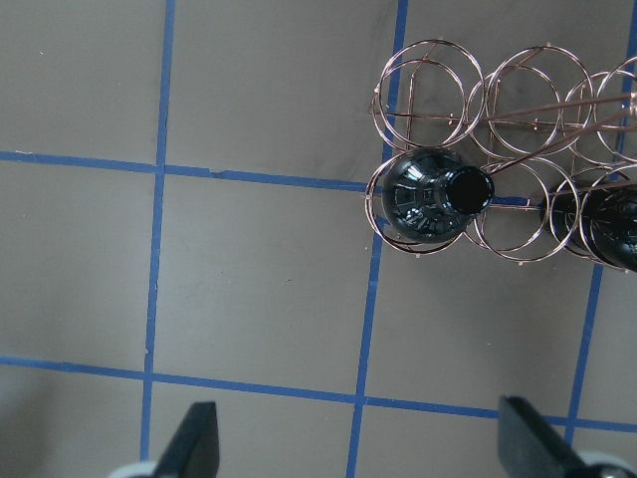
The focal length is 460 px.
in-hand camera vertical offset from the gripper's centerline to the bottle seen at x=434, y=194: 2.9 inches up
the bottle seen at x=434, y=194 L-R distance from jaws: 2.1 inches right
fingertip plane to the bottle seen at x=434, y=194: 4.5 inches
